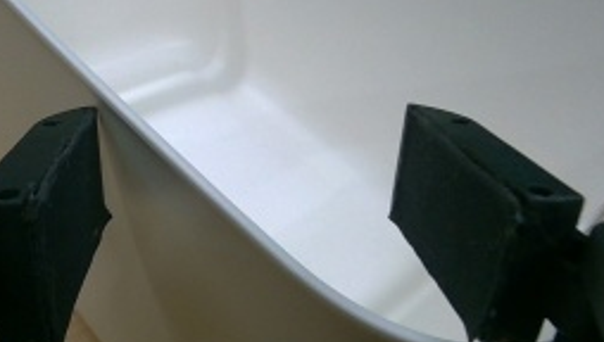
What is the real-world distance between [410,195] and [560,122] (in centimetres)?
16.1

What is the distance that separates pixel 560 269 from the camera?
0.080m

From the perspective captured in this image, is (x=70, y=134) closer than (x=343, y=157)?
Yes

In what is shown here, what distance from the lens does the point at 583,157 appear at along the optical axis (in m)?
0.232

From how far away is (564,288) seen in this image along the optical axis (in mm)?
79

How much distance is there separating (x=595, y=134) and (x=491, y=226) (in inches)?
6.89

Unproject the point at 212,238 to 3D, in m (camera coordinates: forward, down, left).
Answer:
(0.092, 0.012, 0.016)

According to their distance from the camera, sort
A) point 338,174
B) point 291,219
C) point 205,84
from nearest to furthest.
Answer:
point 291,219, point 338,174, point 205,84

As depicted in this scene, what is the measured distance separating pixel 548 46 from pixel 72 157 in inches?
8.61

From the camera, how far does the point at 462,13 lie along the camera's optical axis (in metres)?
0.255

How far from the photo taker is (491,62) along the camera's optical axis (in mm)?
253

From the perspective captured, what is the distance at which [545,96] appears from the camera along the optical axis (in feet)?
0.797

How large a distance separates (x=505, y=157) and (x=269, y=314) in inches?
1.84

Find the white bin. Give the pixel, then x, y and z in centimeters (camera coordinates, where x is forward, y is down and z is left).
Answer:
[384,36], at (27.7, -7.0, -4.1)

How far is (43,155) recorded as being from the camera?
7.9 cm

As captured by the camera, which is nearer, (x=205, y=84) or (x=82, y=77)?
(x=82, y=77)

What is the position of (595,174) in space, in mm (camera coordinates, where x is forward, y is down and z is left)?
(227, 1, -116)

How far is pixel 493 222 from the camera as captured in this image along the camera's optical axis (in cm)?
8.3
